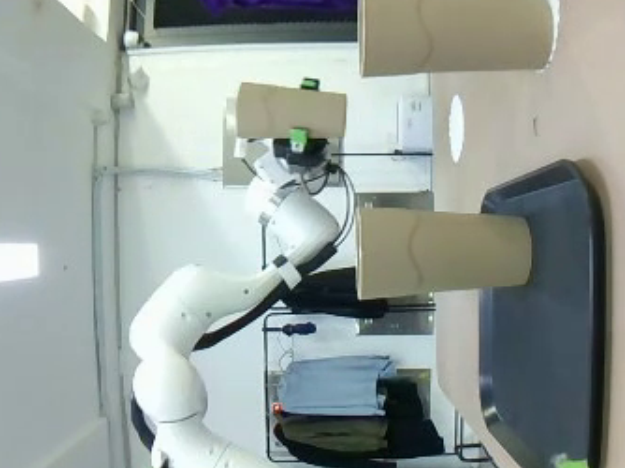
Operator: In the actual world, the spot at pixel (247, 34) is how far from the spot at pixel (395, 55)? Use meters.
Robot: 4.05
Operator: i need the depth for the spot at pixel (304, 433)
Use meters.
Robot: 3.89
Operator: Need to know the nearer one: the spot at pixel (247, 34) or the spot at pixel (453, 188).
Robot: spot at pixel (453, 188)
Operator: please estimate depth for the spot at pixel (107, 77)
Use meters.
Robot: 4.22
